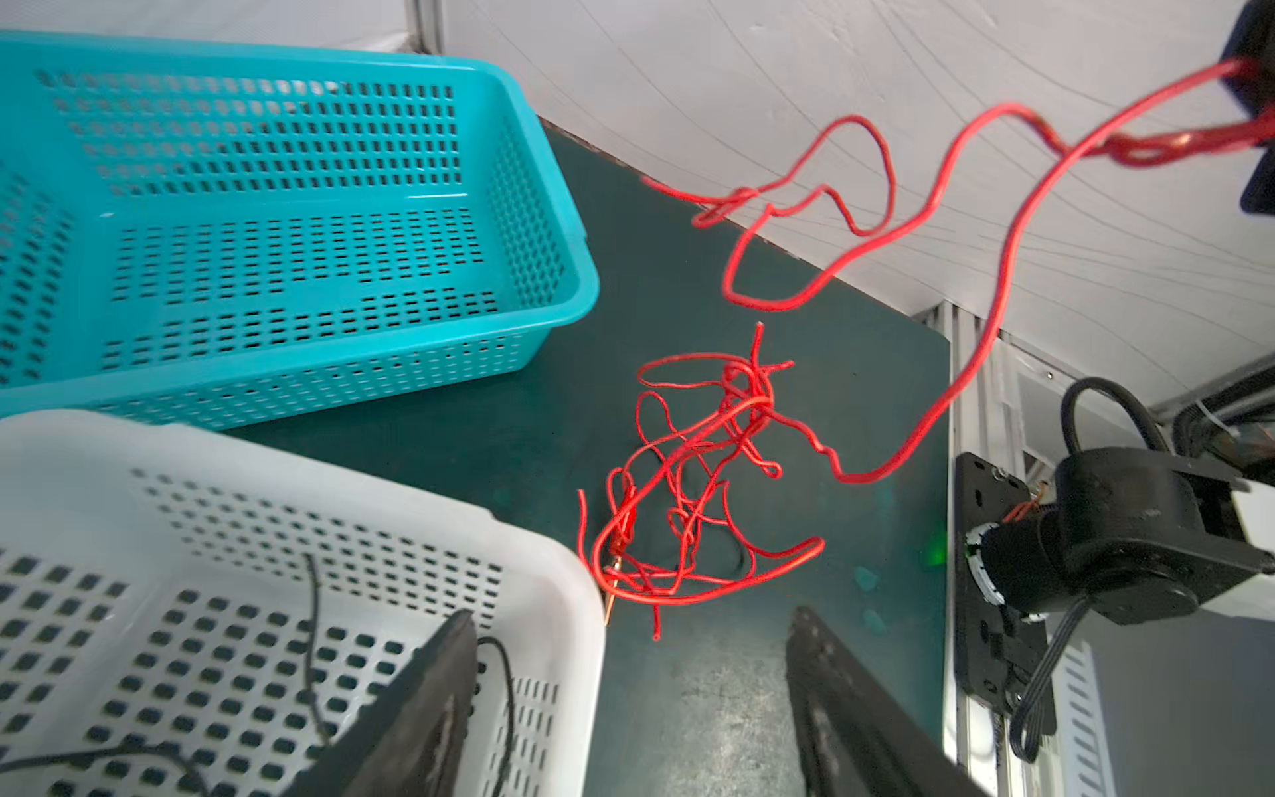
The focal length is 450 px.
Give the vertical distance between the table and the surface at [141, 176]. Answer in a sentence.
Its height is 0.030 m.
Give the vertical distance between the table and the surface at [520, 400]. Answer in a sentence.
It's 0.000 m up.
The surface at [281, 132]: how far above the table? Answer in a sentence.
Its height is 0.057 m.
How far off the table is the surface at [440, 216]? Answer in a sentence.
Its height is 0.000 m.
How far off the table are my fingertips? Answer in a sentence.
The drop is 0.212 m.
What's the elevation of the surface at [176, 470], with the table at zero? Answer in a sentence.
Its height is 0.101 m.
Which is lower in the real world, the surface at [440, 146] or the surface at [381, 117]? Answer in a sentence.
The surface at [440, 146] is lower.
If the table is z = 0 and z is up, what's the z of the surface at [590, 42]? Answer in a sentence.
It's 0.068 m up.
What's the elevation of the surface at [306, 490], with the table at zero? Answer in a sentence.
It's 0.107 m up.
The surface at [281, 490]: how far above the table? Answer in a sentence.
It's 0.106 m up.
